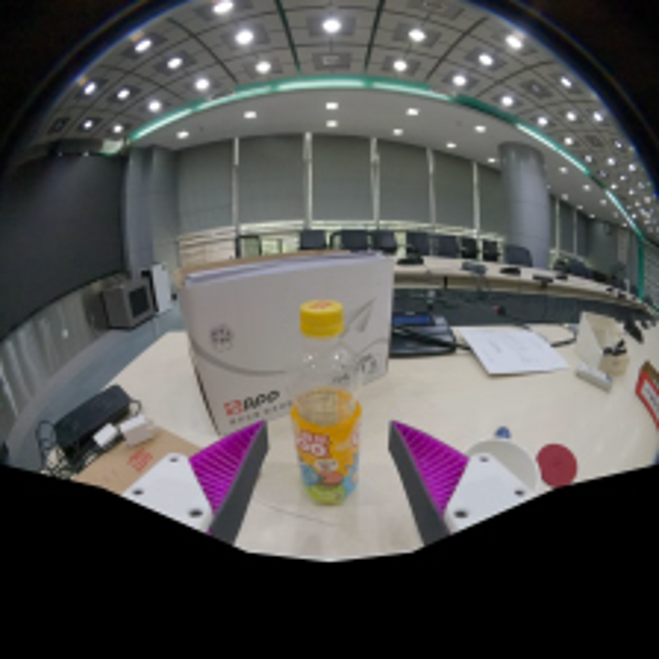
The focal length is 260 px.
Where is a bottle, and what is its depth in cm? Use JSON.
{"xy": [325, 378], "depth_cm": 17.6}
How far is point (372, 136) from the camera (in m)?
4.10
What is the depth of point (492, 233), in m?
5.43
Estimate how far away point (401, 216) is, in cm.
496.4
